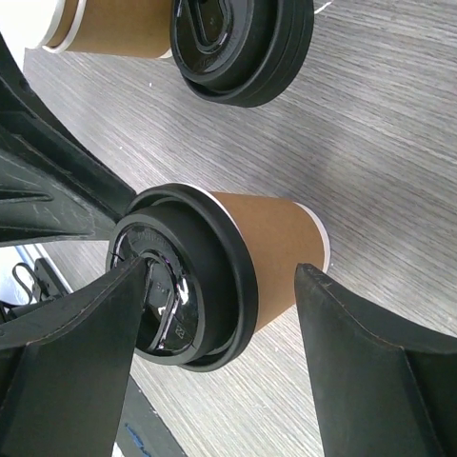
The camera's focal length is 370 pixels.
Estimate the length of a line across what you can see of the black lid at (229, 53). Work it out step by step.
Actual size ~ 8.3 cm
Endpoints: (172, 53), (306, 53)
Size in the image = 306 - 172 = 134 px
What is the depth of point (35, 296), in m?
0.543
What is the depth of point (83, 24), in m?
0.223
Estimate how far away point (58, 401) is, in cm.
7.5
